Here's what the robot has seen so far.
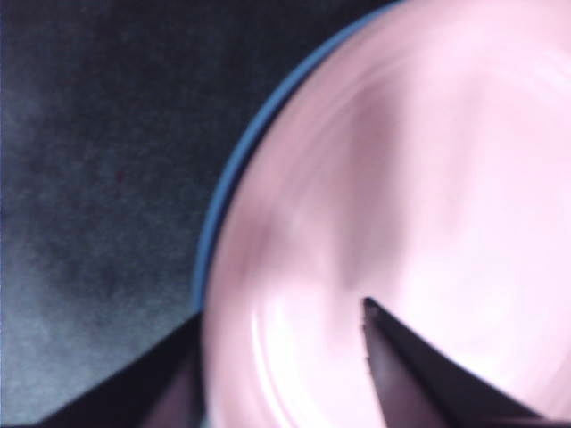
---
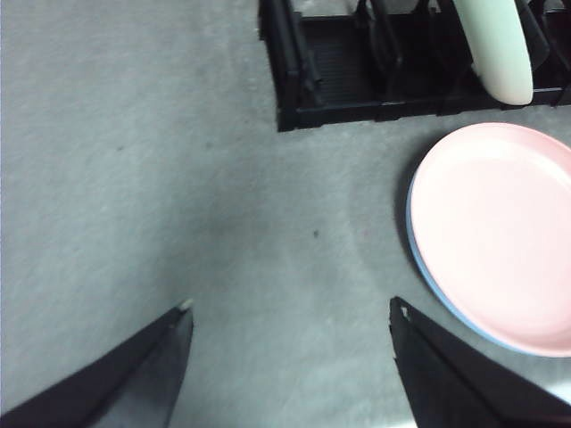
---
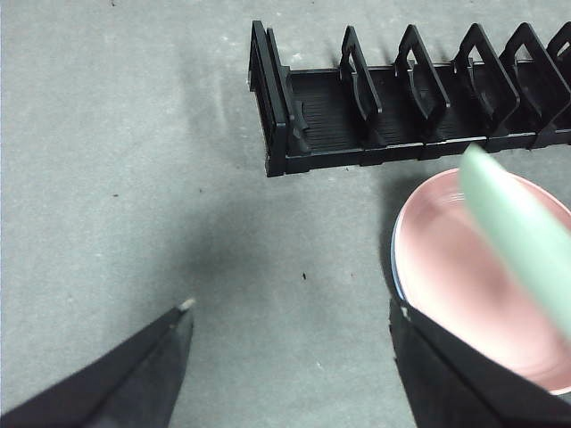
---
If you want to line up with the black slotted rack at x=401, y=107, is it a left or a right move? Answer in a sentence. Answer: The black slotted rack at x=401, y=107 lies to the gripper's right.
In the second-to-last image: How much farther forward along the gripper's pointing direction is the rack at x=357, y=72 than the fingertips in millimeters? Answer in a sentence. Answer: The gripper's remaining advance to be level with the rack at x=357, y=72 is 314 mm.
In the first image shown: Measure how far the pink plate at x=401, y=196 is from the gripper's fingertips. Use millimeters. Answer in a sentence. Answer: The straight-line distance between the gripper tips and the pink plate at x=401, y=196 is 48 mm.
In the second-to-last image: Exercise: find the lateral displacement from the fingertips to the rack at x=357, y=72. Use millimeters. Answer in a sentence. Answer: The TCP must translate sideways to align with the rack at x=357, y=72, by 62 mm to the right.
